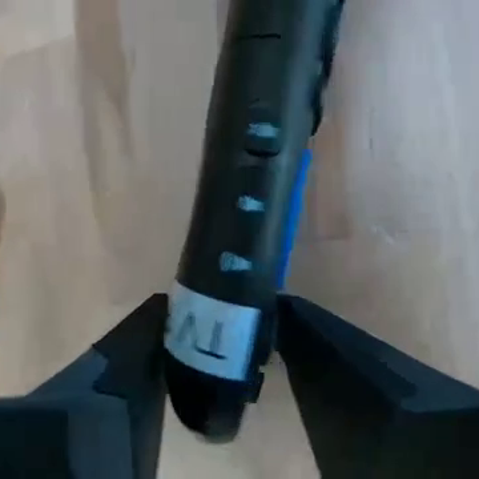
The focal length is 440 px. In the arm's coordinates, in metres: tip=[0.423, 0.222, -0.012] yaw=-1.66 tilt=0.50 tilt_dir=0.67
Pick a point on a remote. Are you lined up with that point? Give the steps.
Remote: at (252, 173)
Spot straight below the gripper: (238, 314)
Gap right in the picture ≈ 0.010 m
Gap up in the picture ≈ 0.031 m
Picture right, in the arm's axes = (cos(yaw), sin(yaw)) = (cos(-1.66), sin(-1.66)) = (-0.089, -0.996)
Picture up, in the arm's axes = (-sin(yaw), cos(yaw)) = (0.996, -0.089)
Move = gap right * picture right + gap up * picture up = 0.010 * (-0.089, -0.996) + 0.031 * (0.996, -0.089) = (0.030, -0.013) m
Target = tip + move = (0.423, 0.222) + (0.030, -0.013) = (0.453, 0.209) m
Length of the move = sqrt(0.030^2 + (-0.013)^2) = 0.033 m
Lined up (within 0.02 m)? 0.033 >= 0.02, so no
